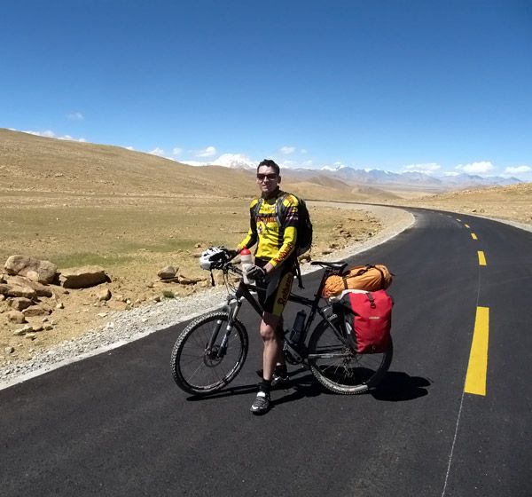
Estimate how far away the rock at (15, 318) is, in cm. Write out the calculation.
Endpoints: (7, 317), (25, 317)
True size: about 31.3 cm
Apparent size = 25 - 7 = 18 px
Focal length: about 400 px
Depth = focal length * true size / apparent size = 400 * 31.3 / 18 = 695.6 cm
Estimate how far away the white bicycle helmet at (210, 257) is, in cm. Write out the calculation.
Endpoints: (200, 267), (224, 248)
True size: about 29.3 cm
Apparent size = sqrt((224 - 200)^2 + (267 - 248)^2) = 31 px
Depth = focal length * true size / apparent size = 400 * 29.3 / 31 = 378.1 cm
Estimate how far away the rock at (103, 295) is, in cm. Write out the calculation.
Endpoints: (96, 294), (111, 294)
True size: about 34.7 cm
Apparent size = 111 - 96 = 15 px
Depth = focal length * true size / apparent size = 400 * 34.7 / 15 = 925.3 cm
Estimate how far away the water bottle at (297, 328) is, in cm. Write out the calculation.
Endpoints: (302, 310), (296, 347)
True size: about 39.5 cm
Apparent size = sqrt((302 - 296)^2 + (347 - 310)^2) = 37 px
Depth = focal length * true size / apparent size = 400 * 39.5 / 37 = 427.0 cm
